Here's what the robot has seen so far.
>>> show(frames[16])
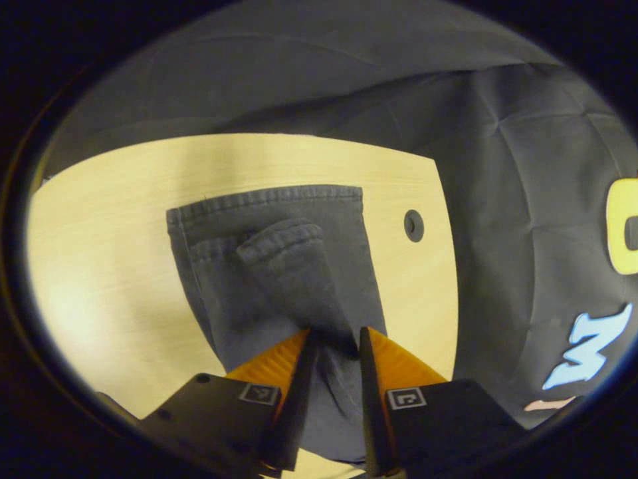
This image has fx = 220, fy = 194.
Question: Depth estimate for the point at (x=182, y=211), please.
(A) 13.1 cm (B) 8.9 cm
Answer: (A) 13.1 cm

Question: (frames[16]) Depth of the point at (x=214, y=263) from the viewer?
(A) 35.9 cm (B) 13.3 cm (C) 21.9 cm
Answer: (B) 13.3 cm

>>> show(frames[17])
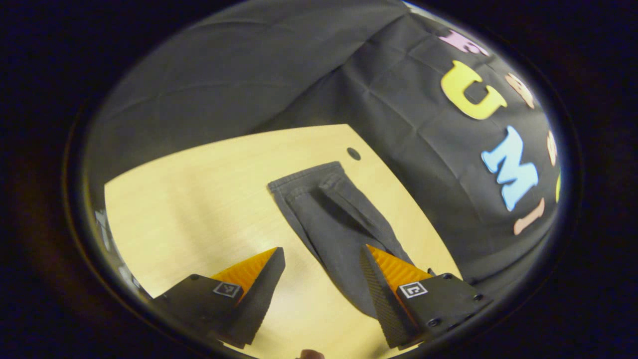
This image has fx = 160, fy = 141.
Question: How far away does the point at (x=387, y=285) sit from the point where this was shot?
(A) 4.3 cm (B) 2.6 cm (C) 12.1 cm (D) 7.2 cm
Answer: (D) 7.2 cm

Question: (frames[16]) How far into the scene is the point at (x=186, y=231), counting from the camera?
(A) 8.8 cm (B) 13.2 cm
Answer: (B) 13.2 cm

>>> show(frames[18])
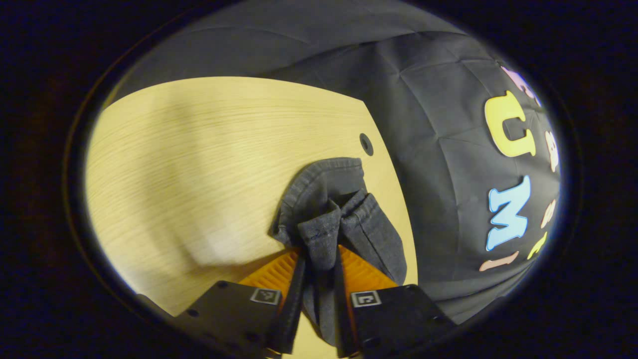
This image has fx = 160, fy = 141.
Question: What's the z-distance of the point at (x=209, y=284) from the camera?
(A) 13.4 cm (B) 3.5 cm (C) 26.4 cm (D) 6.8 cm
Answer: (D) 6.8 cm

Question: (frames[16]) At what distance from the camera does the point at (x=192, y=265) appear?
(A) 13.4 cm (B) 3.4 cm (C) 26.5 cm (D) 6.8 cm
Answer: (A) 13.4 cm

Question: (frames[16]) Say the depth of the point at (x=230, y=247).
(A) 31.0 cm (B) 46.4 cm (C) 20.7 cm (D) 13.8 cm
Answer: (D) 13.8 cm

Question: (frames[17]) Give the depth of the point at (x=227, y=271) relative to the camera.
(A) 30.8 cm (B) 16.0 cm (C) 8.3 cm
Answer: (C) 8.3 cm

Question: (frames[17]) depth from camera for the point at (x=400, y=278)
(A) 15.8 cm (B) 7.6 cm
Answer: (B) 7.6 cm

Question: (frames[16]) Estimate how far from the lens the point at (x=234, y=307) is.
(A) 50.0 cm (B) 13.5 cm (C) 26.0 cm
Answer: (B) 13.5 cm

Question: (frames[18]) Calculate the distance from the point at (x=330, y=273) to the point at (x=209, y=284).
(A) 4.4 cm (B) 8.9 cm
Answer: (B) 8.9 cm

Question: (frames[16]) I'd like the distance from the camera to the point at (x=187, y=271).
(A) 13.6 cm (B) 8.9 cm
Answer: (A) 13.6 cm

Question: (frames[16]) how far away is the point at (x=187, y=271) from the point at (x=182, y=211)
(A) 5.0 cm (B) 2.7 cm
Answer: (A) 5.0 cm

